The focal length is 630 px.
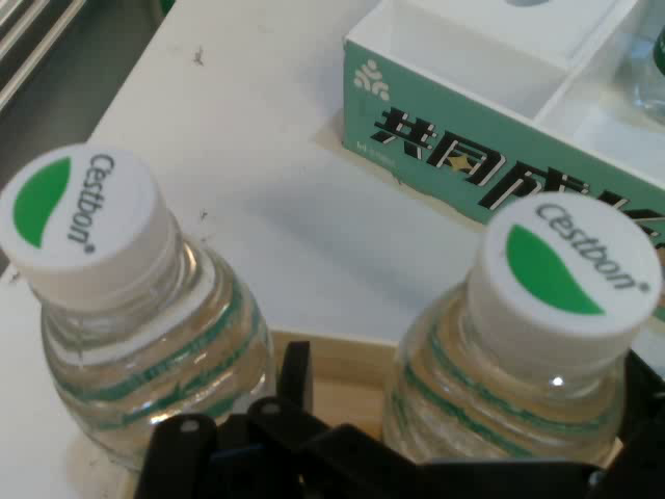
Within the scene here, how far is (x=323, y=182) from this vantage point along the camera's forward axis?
37.4 centimetres

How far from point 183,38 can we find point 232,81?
58 mm

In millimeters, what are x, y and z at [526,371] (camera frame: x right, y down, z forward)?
(37, 23, 120)

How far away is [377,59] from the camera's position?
1.038 ft

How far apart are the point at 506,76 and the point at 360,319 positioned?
0.478 feet

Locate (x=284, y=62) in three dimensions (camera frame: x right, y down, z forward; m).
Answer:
(-0.033, -0.128, 0.432)

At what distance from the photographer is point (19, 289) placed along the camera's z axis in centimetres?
33.9

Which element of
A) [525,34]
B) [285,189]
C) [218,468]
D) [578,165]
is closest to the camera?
[218,468]

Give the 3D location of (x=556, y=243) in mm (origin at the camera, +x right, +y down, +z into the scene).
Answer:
(40, -1, 114)

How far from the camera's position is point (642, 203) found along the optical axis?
0.899 feet

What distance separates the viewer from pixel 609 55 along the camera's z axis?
0.34 meters

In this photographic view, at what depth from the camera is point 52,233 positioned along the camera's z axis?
4.74 inches

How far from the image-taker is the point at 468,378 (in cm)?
13.4

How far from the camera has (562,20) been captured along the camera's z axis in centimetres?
32.5

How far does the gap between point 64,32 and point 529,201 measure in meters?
0.54

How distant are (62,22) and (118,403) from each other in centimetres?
48.7

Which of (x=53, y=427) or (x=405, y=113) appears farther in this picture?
(x=405, y=113)

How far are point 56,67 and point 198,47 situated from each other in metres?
0.29

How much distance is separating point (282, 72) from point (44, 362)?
235 millimetres

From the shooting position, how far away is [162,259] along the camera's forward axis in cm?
13.3

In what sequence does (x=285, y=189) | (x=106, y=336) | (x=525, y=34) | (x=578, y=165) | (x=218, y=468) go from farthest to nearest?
(x=285, y=189), (x=525, y=34), (x=578, y=165), (x=106, y=336), (x=218, y=468)

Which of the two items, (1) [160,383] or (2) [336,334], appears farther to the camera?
(2) [336,334]
